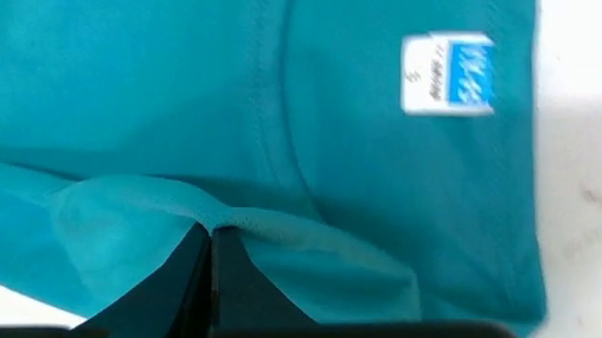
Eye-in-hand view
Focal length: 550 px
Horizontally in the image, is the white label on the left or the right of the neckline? Right.
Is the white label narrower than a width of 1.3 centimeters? No.
